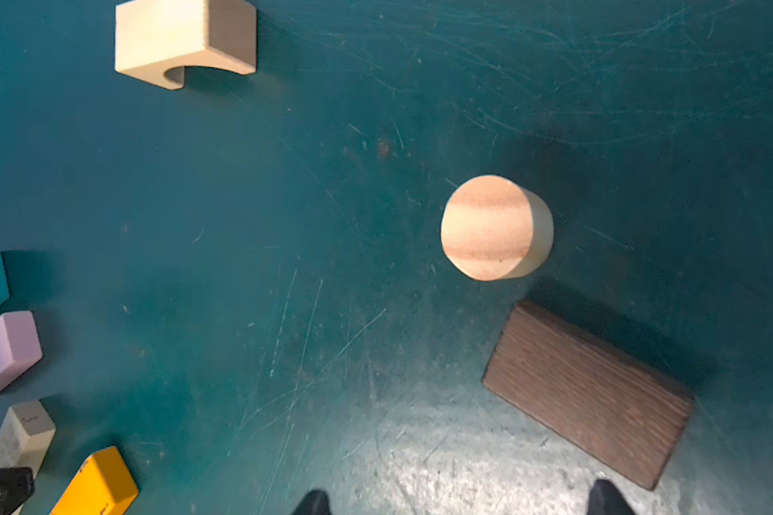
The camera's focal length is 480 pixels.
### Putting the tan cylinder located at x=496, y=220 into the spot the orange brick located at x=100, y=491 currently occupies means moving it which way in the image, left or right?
left

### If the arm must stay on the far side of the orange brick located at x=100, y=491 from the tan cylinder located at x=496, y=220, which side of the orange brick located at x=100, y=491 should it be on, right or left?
left

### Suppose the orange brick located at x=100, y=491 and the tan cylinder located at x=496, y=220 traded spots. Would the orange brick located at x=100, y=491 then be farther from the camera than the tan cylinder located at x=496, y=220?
no

